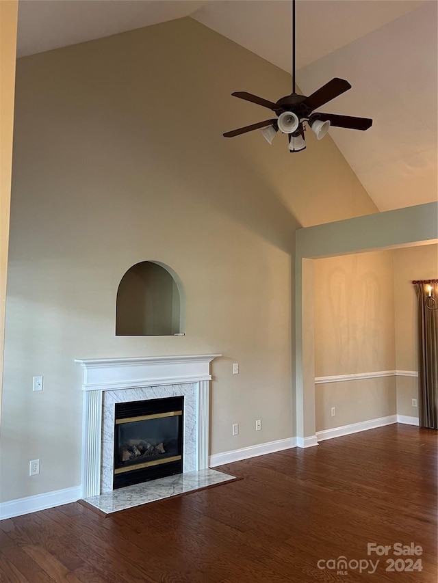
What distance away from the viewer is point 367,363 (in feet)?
22.4

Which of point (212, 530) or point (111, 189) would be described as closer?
point (212, 530)

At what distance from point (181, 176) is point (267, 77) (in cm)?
205

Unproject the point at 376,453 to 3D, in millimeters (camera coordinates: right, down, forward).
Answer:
(1891, 1953, 5367)

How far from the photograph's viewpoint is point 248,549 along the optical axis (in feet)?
9.82

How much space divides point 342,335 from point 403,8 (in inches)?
158

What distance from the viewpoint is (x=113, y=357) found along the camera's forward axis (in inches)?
163

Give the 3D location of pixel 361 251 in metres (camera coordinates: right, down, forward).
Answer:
(1.66, -0.47, 5.19)

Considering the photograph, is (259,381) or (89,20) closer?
(89,20)

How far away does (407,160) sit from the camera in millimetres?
6078

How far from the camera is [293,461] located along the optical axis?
5012 mm

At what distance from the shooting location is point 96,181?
4117 mm

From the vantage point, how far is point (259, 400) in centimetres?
536

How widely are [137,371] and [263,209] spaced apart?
2.59 meters

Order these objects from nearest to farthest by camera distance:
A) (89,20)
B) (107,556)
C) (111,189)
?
(107,556) → (89,20) → (111,189)

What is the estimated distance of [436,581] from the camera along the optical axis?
259 cm

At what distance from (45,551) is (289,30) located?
5.49 metres

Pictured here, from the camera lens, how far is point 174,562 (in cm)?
282

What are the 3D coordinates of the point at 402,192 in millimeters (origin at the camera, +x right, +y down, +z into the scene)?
(2726, -1472, 6613)

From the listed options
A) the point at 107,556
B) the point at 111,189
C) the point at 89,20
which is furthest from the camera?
the point at 111,189

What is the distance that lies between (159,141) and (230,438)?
11.0 feet

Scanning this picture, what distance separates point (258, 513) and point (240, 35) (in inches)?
198

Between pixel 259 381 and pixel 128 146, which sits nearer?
pixel 128 146
